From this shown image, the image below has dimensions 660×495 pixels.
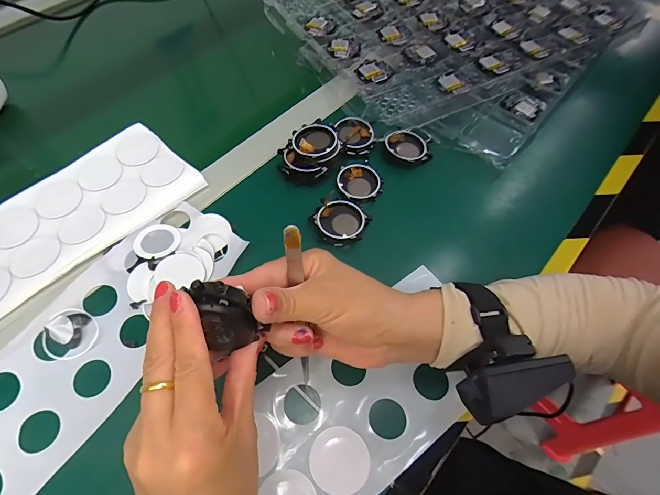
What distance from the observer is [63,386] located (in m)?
0.280

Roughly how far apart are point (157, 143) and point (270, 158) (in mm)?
132

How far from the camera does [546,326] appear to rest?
0.887ft

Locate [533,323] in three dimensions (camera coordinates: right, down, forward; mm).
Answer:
(143, 54, 269)

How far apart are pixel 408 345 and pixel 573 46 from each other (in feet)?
1.544

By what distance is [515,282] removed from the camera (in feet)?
0.951

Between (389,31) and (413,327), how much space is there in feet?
1.364

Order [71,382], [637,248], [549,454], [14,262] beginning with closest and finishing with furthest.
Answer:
1. [71,382]
2. [14,262]
3. [637,248]
4. [549,454]

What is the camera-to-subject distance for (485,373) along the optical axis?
0.736 feet

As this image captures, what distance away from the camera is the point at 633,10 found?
1.804 ft

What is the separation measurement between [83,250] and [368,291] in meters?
0.272

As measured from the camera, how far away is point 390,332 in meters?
0.229

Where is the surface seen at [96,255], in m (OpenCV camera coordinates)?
(-0.216, 0.008, 0.334)

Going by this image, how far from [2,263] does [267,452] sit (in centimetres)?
28.9

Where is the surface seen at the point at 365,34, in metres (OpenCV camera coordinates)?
(0.045, -0.278, 0.491)

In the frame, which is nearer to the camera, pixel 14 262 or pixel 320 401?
pixel 320 401

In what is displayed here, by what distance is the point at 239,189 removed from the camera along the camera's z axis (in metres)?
0.382

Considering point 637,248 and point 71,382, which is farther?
point 637,248

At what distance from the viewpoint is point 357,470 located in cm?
26.8

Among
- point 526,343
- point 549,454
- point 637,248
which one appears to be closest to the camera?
point 526,343

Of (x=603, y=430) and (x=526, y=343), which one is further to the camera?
(x=603, y=430)

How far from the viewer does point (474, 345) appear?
24.9 centimetres

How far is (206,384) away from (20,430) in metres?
0.200
